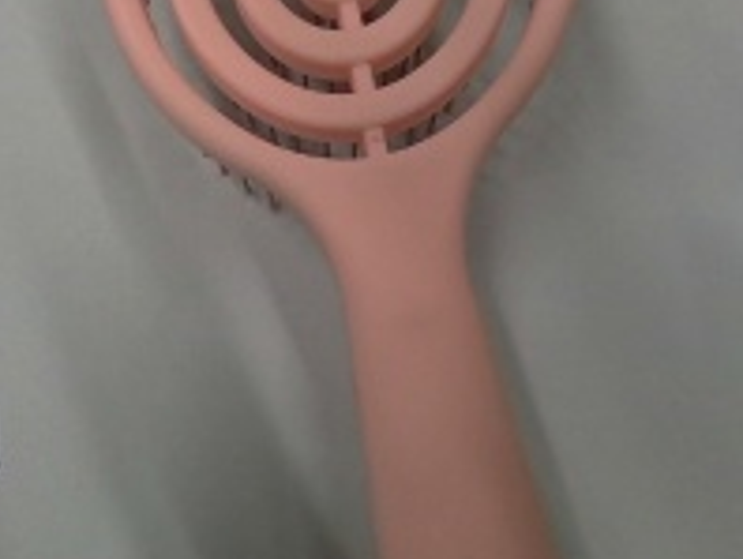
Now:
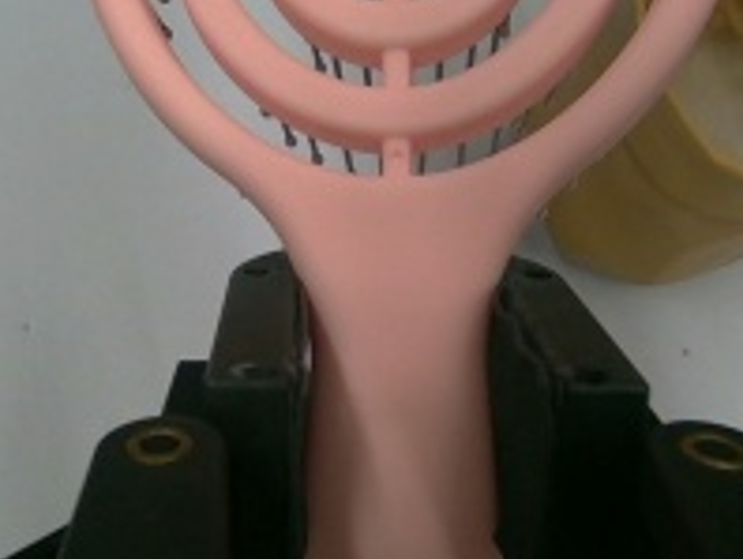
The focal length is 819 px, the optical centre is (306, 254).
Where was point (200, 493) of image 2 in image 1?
on the gripper
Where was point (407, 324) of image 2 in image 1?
moved
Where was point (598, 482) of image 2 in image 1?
on the gripper
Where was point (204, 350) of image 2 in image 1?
hidden
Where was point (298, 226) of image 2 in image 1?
moved
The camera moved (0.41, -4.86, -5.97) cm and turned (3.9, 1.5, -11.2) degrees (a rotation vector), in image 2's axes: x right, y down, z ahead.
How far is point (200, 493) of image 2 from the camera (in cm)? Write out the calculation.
Same point in image 1: it moves with the camera, so can't triangulate
Depth by eye ≈ 5.8 cm
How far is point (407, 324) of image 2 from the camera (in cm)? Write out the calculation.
Same point in image 1: it moved, so can't triangulate
Depth by eye ≈ 7.5 cm
